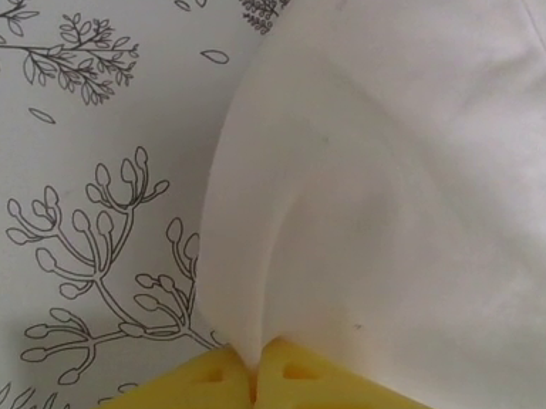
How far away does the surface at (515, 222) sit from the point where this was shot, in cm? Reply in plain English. The range from the camera to the surface at (515, 222) is 14.5 cm.
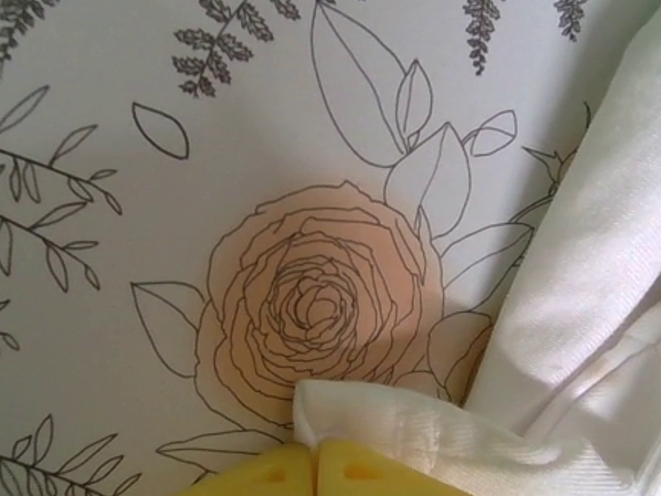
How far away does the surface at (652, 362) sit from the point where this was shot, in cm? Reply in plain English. The range from the camera to the surface at (652, 362) is 10.9 cm.
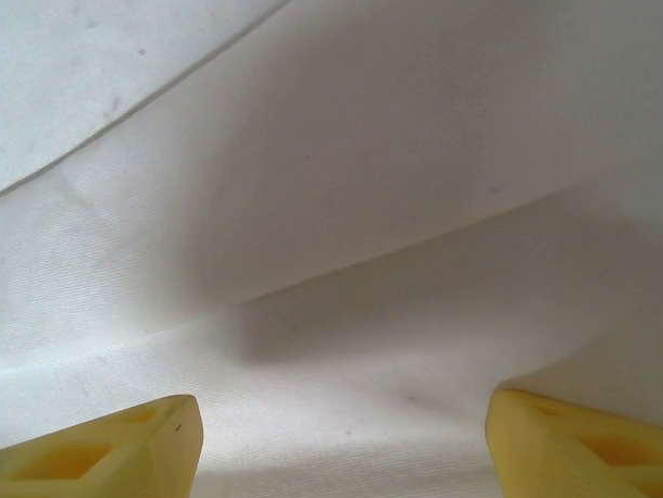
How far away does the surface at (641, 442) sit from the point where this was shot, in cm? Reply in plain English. The range from the camera to the surface at (641, 442) is 6.8 cm.
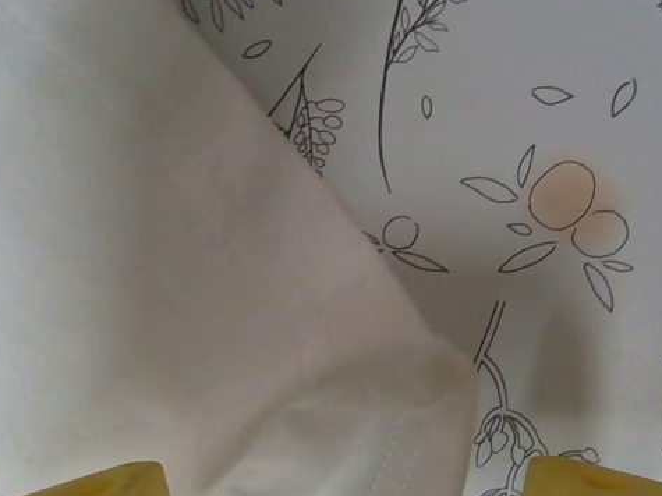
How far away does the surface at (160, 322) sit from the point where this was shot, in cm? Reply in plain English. The range from the camera to the surface at (160, 322) is 11.1 cm.
